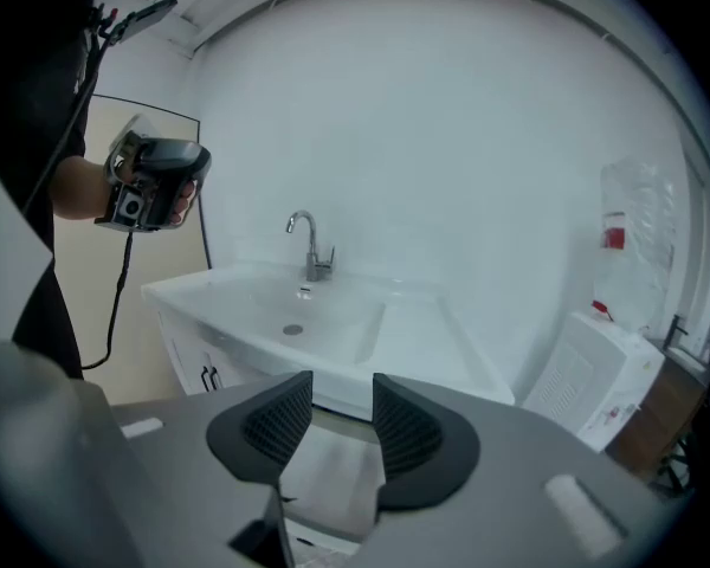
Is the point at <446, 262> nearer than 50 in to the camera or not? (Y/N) Y.
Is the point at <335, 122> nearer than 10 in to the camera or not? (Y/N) N.
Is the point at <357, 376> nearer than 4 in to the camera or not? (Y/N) N.
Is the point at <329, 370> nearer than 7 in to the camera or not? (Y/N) N.
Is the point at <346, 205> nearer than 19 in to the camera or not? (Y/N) N.
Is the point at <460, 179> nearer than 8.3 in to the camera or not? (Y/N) N.
